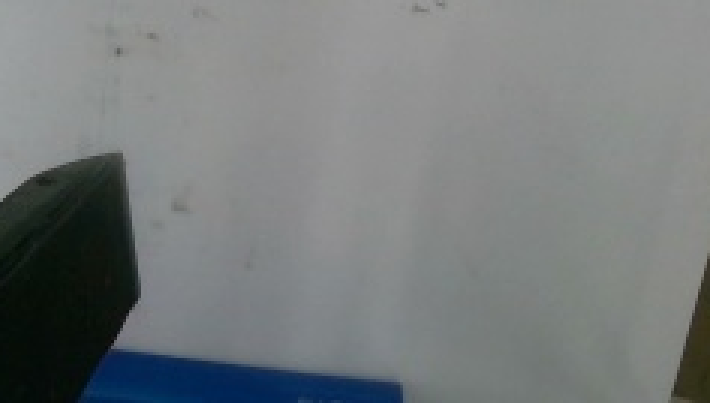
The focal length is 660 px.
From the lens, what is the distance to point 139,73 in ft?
0.92

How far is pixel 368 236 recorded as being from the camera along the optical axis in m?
0.30

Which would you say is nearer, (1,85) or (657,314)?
(1,85)

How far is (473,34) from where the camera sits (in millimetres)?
283

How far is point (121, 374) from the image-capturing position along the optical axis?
0.31 meters

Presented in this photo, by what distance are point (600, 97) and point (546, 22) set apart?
0.140 feet

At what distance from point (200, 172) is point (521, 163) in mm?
146

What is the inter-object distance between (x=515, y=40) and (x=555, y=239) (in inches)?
3.71

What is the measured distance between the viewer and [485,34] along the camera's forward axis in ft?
0.93

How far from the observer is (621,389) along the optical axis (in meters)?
0.33

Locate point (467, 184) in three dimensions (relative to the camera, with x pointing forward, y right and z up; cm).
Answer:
(29.9, 5.2, 0.8)

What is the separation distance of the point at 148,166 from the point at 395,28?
0.12m

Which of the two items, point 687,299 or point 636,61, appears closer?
point 636,61

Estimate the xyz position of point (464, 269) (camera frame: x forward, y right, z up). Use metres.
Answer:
(0.309, 0.051, -0.031)

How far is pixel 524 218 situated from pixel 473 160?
0.121 feet

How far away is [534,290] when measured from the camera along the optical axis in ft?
1.03

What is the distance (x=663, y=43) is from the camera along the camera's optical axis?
0.29 m

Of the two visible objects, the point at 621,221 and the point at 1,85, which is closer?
the point at 1,85

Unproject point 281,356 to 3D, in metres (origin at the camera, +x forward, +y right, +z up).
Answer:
(0.318, -0.035, -0.073)

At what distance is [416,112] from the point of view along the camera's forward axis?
290 mm

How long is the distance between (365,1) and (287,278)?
13.0 centimetres
